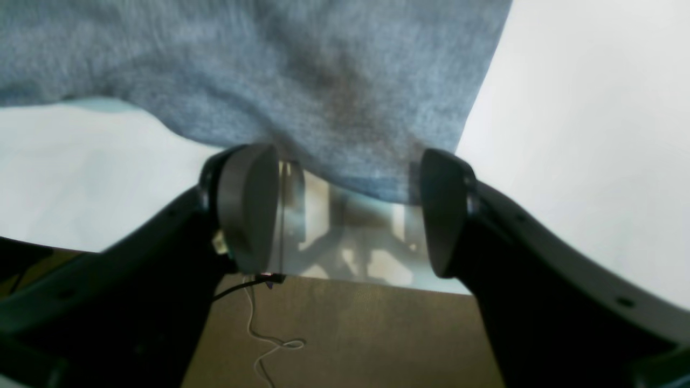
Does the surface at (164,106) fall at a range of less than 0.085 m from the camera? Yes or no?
No

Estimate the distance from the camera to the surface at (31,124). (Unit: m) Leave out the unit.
0.160

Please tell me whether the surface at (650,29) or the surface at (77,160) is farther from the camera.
surface at (77,160)

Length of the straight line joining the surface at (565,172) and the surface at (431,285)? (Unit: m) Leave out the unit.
0.097

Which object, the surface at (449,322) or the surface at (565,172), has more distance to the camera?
surface at (449,322)

